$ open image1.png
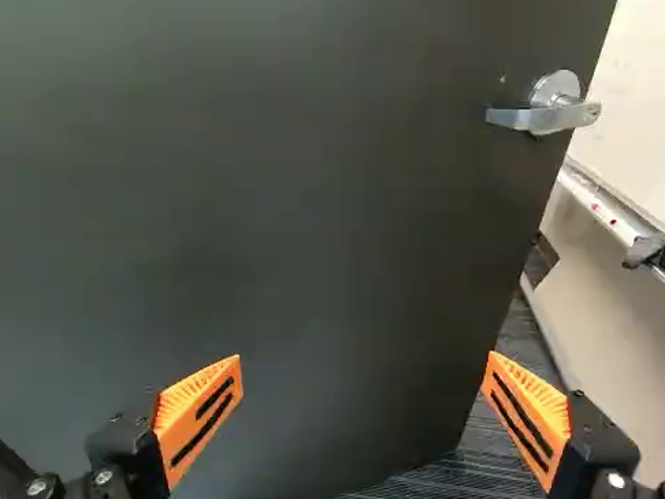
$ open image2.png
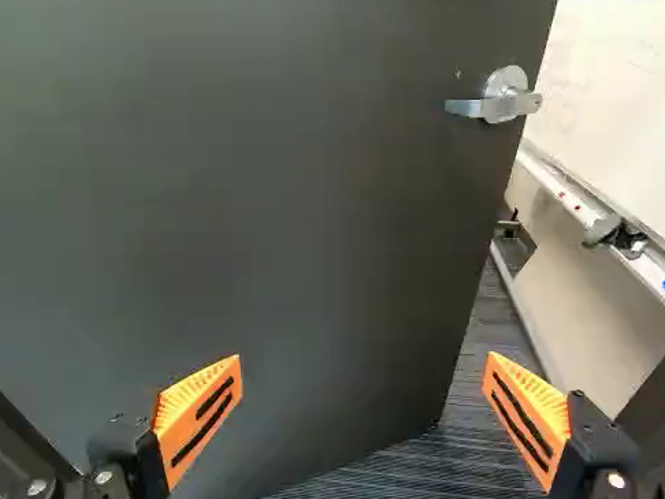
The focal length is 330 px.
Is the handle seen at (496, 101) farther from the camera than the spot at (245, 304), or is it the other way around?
spot at (245, 304)
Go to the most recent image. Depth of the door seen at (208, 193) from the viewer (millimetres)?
469
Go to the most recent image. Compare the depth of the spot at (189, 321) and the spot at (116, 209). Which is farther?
spot at (189, 321)
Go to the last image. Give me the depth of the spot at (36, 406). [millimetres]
523
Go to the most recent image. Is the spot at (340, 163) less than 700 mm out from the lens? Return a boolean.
true
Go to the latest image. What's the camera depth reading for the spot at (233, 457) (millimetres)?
750
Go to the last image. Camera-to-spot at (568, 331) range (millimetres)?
1170
